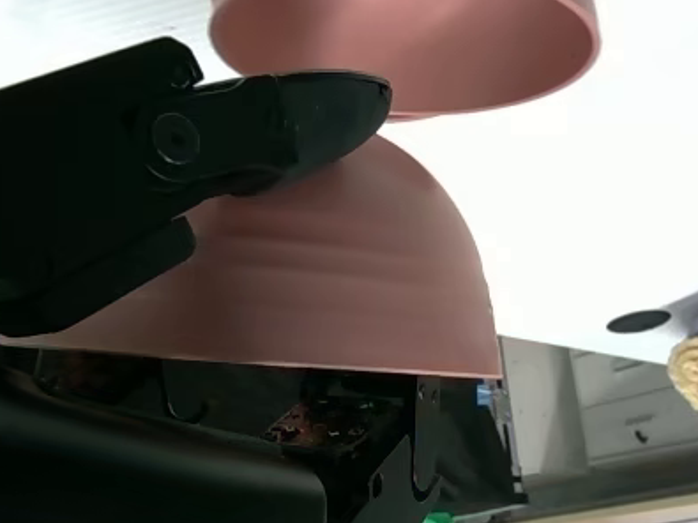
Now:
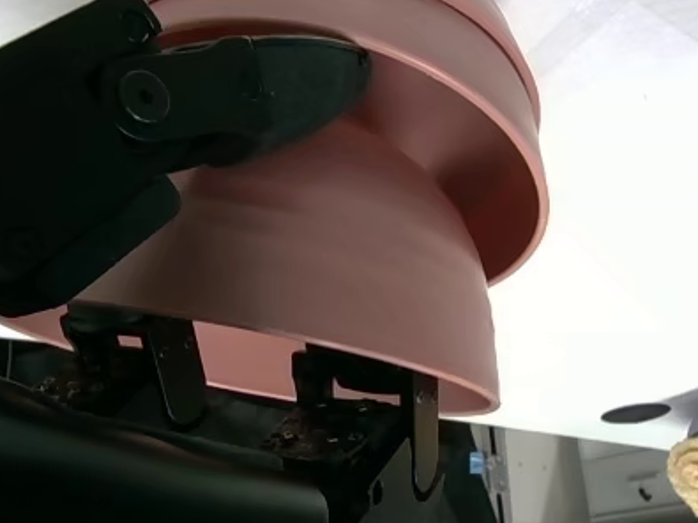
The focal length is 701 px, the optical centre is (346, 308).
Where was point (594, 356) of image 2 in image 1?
[603, 257]
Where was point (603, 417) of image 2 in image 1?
[608, 327]
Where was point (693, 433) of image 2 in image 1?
[691, 335]
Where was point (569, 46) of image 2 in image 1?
out of view
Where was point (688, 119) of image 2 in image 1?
[694, 5]
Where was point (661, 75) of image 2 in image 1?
out of view
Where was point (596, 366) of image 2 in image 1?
[604, 268]
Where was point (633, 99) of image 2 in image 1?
out of view
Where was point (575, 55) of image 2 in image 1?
out of view
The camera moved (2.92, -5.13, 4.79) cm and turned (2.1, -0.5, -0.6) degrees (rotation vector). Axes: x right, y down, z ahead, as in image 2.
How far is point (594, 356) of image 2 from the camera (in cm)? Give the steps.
Same point in image 1: (603, 257)
Lens distortion: small
Corrected for the turn = (603, 257) rotated by (-2.1, 0.5, 0.6) degrees = (610, 285)
Disparity in y = 285 − 356 = -71 px
Pixels from centre = 285 − 308 = -23 px
Depth = (focal length × move down − pixels from centre × move ahead) ÷ disparity = (701 × (-5.13) − (-23) × 4.79) ÷ (-71) = (-3596.13 − (-110.17)) ÷ (-71) = -3485.96 ÷ (-71) = 49.1 cm
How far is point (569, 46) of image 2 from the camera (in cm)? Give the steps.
Same point in image 1: out of view, so can't triangulate
Depth ≈ 23.6 cm
